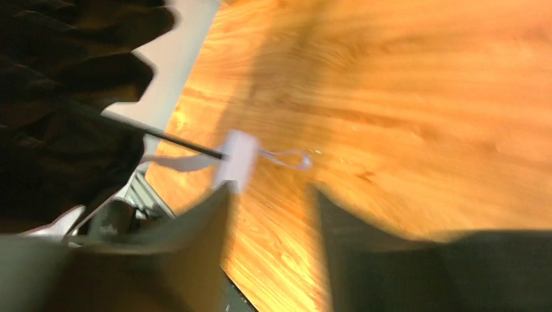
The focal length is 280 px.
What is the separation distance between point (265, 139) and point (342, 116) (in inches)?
5.34

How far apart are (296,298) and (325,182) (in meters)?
0.135

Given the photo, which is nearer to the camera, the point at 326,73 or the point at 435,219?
the point at 435,219

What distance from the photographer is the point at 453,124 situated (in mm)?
256

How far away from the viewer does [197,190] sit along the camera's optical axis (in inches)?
20.80

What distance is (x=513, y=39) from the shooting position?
245 millimetres

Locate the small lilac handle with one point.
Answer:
[237,156]

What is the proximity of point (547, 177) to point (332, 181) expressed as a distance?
181 millimetres

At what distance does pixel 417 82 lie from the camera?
0.962ft

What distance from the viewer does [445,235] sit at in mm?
232

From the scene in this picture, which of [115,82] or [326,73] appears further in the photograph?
[326,73]

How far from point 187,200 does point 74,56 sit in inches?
13.36

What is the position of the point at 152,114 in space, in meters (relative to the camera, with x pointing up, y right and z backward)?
(0.111, -0.330, -0.763)

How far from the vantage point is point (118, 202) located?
0.470 metres

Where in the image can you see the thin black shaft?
(163, 135)

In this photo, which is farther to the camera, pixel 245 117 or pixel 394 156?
pixel 245 117

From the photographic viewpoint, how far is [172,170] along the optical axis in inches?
24.90

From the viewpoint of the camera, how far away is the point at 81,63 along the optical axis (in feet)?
0.863

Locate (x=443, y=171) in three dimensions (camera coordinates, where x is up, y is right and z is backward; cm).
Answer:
(-1.6, 15.3, -24.9)
